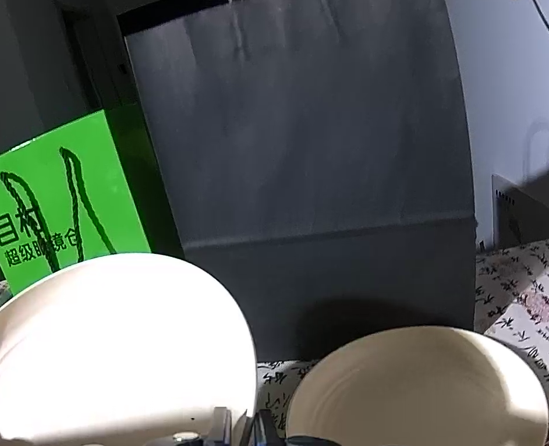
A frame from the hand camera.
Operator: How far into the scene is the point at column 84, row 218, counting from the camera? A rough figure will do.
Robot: Approximately 15 inches.
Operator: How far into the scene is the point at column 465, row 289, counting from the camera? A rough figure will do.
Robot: Approximately 14 inches.
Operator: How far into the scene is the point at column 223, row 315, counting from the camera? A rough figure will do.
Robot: Approximately 7 inches.
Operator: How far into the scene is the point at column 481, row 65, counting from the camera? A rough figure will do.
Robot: Approximately 50 inches.
